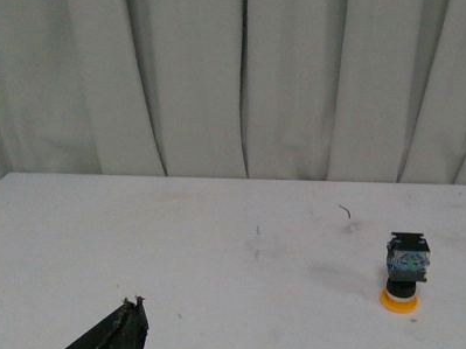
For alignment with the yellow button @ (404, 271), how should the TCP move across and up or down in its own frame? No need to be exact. 10 cm to the right, 20 cm down
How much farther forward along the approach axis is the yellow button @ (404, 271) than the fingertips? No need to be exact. 28 cm
